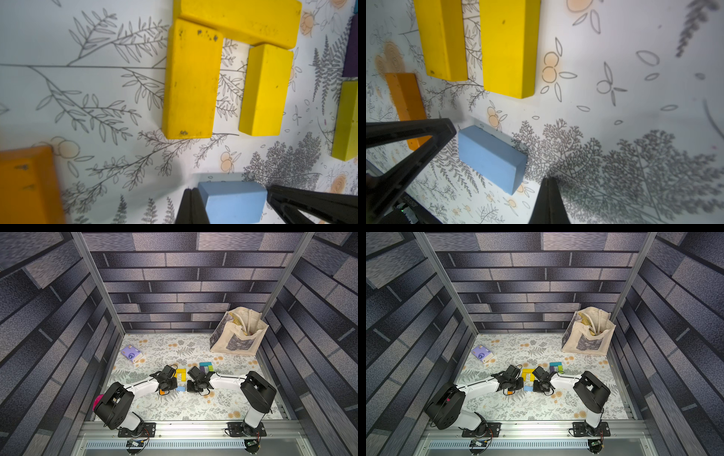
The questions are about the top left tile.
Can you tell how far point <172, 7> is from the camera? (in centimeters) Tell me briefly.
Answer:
Along the camera's viewing axis, point <172, 7> is 8.4 cm out.
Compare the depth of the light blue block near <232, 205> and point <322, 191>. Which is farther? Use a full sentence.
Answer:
Of the pair the light blue block near <232, 205> and point <322, 191>, the one farther out is point <322, 191>.
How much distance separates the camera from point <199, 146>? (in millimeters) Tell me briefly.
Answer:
Point <199, 146> is at a depth of 103 mm.
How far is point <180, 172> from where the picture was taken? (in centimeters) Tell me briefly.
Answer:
The distance from the camera to point <180, 172> is 10.1 cm.
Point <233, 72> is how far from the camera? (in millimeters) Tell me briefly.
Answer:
The distance between the lens and point <233, 72> is 103 mm.
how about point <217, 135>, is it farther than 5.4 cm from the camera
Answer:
yes
